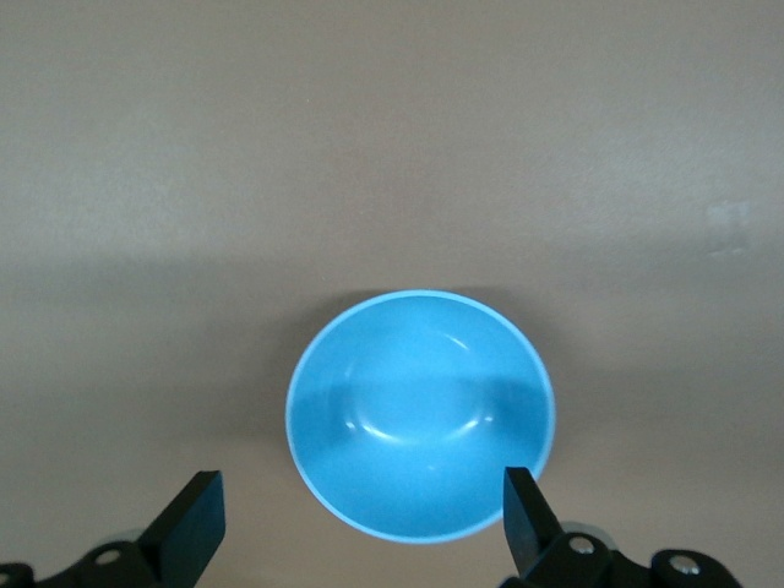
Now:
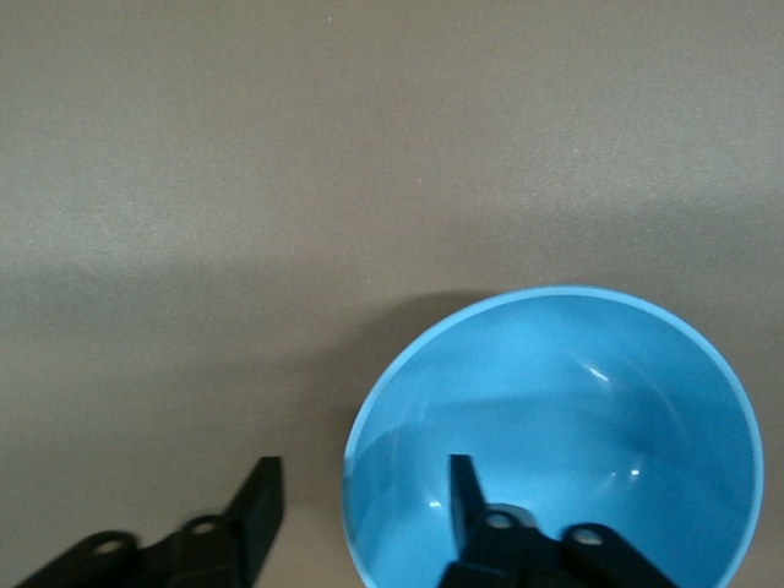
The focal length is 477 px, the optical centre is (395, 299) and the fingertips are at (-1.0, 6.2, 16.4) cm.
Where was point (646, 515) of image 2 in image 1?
[493, 445]
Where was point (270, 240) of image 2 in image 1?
[257, 245]
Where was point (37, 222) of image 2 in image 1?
[100, 222]
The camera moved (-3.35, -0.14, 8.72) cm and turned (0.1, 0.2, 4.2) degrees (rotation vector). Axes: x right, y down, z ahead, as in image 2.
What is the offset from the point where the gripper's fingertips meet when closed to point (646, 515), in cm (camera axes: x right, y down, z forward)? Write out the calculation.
Match in image 1: (493, 445)
Lens distortion: small
With the camera's turn undone = (493, 445) rotated by (-0.1, -0.2, -4.2) degrees = (502, 438)
Parallax in x = 502 − 646 = -144 px
Pixels from centre = 502 − 395 = 107 px
Depth = (focal length × move right − pixels from centre × move ahead) / parallax = (477 × (-3.35) − 107 × 8.72) / (-144) = (-1597.95 − 933.04) / (-144) = -2530.99 / (-144) = 17.6 cm
Right of the camera ≈ 9.4 cm
Down from the camera ≈ 8.1 cm
From the fingertips = (right, down, depth) − fingertips = (9.4, 8.1, 17.6) − (-1.0, 6.2, 16.4) = (10.4, 1.9, 1.2) cm
If I closed now, would that point be between the fingertips? no
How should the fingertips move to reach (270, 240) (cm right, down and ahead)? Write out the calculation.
Match in image 1: (257, 245)
Lens distortion: small
With the camera's turn undone = (257, 245) rotated by (-0.1, -0.2, -4.2) degrees = (252, 256)
Parallax in x = 252 − 270 = -18 px
Pixels from centre = 252 − 395 = -143 px
Depth = (focal length × move right − pixels from centre × move ahead) / parallax = (477 × (-3.35) − (-143) × 8.72) / (-18) = (-1597.95 − (-1246.96)) / (-18) = -350.99 / (-18) = 19.5 cm
Right of the camera = (x − centre x) × depth / focal length = (270 − 395) × 19.5 / 477 = -5.1 cm
Down from the camera = (y − centre y) × depth / focal length = (240 − 299) × 19.5 / 477 = -2.4 cm
From the fingertips = (right, down, depth) − fingertips = (-5.1, -2.4, 19.5) − (-1.0, 6.2, 16.4) = (-4.1, -8.6, 3.1) cm
If I closed now, would that point be between the fingertips? no
